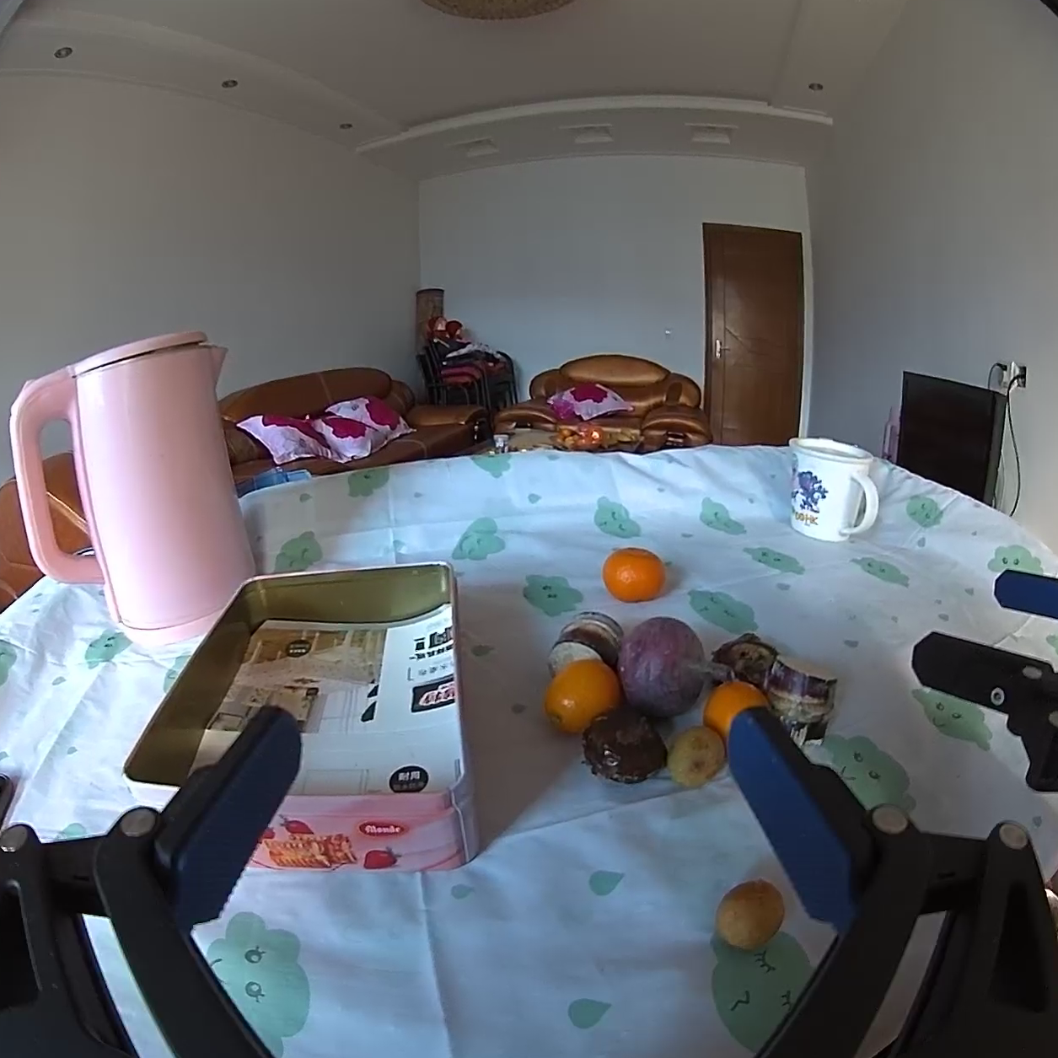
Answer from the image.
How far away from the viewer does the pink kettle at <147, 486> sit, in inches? around 12 inches
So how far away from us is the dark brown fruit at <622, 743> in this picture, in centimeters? around 22 centimeters
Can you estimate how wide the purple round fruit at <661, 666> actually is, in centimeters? around 5 centimeters
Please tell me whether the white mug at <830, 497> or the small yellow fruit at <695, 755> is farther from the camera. the white mug
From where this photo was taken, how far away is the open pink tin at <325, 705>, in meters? around 0.28 meters
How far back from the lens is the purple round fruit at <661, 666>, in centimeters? around 24 centimeters
